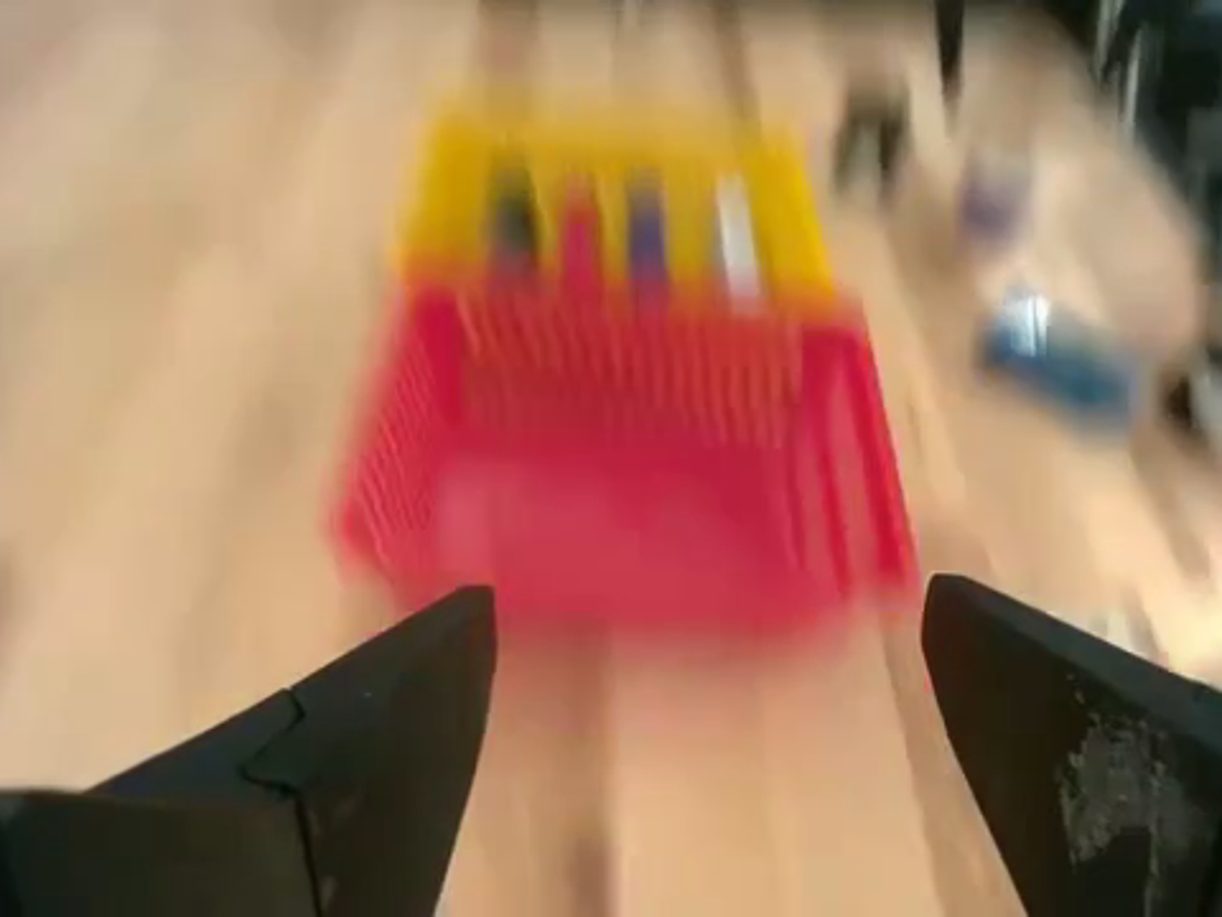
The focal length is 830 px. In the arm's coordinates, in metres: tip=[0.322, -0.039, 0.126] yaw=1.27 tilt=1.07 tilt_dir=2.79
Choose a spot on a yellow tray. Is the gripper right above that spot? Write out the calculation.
Yellow tray: pixel (614, 217)
Spot straight below the gripper: (630, 889)
Error right in the image ≈ -0.014 m
Error up in the image ≈ 0.268 m
Image right, in the arm's axes = (cos(yaw), sin(yaw)) = (cos(1.27), sin(1.27)) = (0.296, 0.955)
Image up, in the arm's axes = (-sin(yaw), cos(yaw)) = (-0.955, 0.296)
Move = error right × image right + error up × image up = -0.014 × (0.296, 0.955) + 0.268 × (-0.955, 0.296) = (-0.260, 0.066) m
Target = tip + move = (0.322, -0.039) + (-0.260, 0.066) = (0.062, 0.027) m
Length of the move = √((-0.260)² + 0.066²) = 0.268 m
Lined up (within 0.02 m)? 0.268 ≥ 0.02, so no
